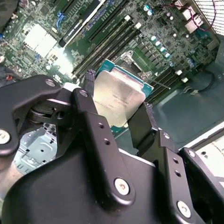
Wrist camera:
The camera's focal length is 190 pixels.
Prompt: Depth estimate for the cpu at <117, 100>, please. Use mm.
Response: approximately 148 mm

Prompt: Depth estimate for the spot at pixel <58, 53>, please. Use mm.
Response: approximately 336 mm

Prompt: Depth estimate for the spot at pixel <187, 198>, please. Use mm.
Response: approximately 75 mm

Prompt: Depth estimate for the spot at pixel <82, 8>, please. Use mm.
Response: approximately 297 mm

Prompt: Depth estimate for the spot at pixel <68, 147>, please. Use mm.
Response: approximately 95 mm

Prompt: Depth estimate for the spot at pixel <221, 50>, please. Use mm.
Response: approximately 286 mm

